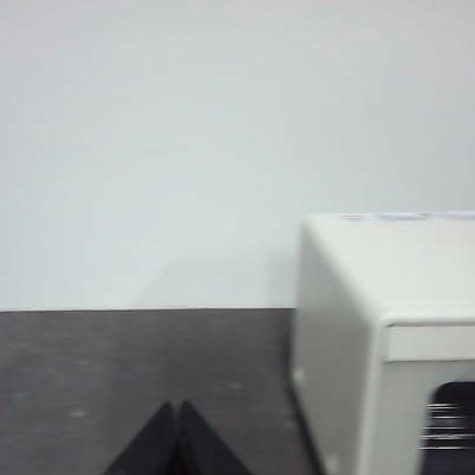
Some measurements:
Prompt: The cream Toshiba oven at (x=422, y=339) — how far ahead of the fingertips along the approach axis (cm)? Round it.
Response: 18

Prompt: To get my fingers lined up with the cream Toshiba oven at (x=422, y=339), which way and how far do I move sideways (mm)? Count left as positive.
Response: -139

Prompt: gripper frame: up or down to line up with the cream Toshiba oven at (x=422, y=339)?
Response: down

